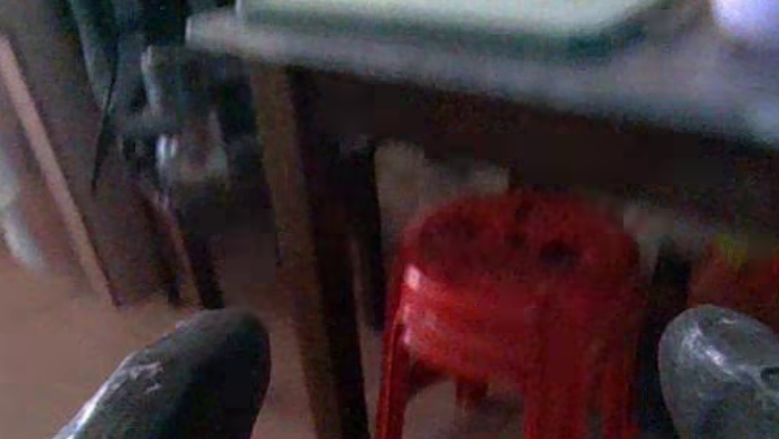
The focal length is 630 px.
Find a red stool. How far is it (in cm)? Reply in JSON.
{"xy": [515, 288], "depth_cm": 63.5}
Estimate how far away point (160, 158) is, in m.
0.94
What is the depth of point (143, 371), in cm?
7.2
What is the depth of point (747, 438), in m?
0.07
